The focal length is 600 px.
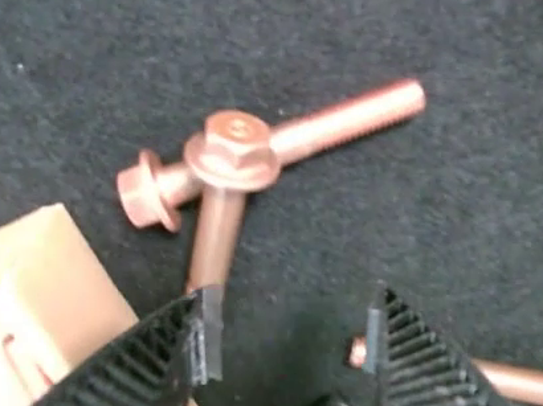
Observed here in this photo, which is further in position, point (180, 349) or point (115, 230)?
point (115, 230)

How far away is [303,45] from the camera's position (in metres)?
0.142

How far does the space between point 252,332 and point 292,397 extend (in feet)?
0.090

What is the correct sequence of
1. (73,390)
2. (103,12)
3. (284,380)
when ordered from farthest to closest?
(284,380), (103,12), (73,390)

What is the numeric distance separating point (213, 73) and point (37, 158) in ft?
0.167

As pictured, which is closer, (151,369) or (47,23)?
(151,369)

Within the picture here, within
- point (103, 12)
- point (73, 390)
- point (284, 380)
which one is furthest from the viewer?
point (284, 380)

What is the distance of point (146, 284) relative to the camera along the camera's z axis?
0.170 metres

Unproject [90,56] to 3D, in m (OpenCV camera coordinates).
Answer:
(-0.043, -0.035, 0.142)

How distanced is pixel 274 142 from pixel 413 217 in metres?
0.044

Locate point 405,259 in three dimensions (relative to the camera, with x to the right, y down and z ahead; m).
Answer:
(0.037, 0.016, 0.166)

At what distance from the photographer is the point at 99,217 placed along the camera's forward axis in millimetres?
161

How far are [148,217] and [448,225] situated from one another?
0.259 feet

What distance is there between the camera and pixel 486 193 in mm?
158

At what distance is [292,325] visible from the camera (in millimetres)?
174

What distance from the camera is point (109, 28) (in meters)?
0.139

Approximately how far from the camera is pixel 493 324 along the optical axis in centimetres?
17.4

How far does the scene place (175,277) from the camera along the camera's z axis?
0.169 m

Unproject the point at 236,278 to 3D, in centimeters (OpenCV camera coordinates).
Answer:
(-1.0, 2.1, 16.9)

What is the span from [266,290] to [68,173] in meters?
0.062

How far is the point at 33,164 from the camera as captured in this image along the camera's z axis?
0.507 ft

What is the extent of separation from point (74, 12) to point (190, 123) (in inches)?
1.44
